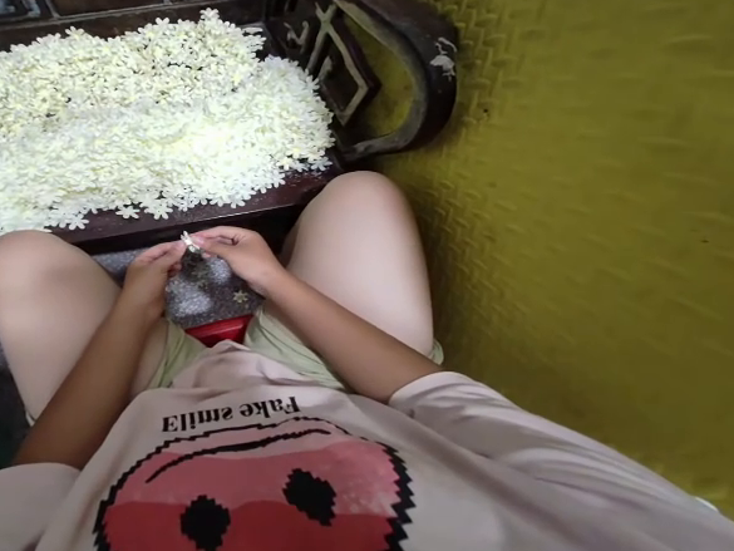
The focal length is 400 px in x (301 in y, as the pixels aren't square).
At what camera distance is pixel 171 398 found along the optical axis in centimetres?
34.8

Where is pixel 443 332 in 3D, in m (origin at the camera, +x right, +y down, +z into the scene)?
(0.085, 0.092, 0.616)

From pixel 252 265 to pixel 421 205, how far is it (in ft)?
0.859

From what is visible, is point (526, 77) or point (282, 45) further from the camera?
point (282, 45)

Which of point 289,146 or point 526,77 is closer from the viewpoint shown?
point 526,77

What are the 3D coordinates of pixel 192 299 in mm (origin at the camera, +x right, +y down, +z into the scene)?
(-358, 81, 816)

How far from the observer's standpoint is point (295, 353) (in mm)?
444

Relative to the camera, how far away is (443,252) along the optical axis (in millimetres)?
552

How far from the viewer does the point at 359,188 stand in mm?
466

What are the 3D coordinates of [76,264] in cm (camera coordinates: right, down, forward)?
(-30.5, -0.5, 36.4)

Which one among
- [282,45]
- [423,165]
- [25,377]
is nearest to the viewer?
[25,377]

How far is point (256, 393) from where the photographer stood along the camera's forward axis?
368 mm

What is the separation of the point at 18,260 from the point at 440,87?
0.476 m

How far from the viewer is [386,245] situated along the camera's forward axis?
46.4 centimetres

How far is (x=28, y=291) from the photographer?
0.311 metres

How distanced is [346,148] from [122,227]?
1.207 feet

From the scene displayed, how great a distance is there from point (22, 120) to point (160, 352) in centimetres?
50.5

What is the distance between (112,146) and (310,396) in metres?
0.427

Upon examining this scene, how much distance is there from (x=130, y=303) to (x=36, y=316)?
3.67 inches

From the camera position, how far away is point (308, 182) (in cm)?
60.1

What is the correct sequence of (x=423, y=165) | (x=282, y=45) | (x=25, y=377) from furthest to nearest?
(x=282, y=45)
(x=423, y=165)
(x=25, y=377)

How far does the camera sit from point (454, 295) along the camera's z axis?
56.0cm
